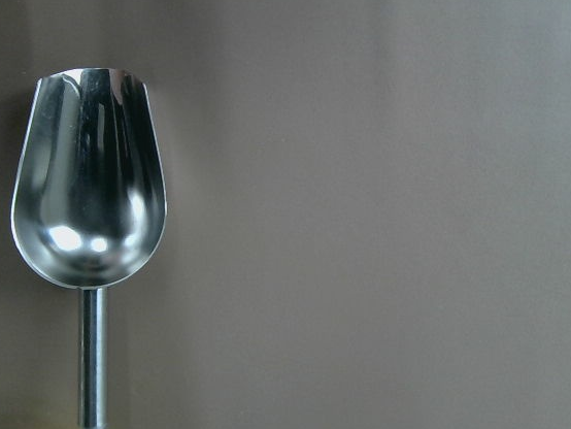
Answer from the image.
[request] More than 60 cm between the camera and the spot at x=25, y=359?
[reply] nope
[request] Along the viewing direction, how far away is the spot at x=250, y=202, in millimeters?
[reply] Approximately 358 mm.
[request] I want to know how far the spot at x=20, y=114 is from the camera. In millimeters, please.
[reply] I'd say 331 mm.
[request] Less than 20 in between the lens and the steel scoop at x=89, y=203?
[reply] yep
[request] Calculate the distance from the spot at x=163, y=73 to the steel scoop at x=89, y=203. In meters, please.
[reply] It comes to 0.105 m.
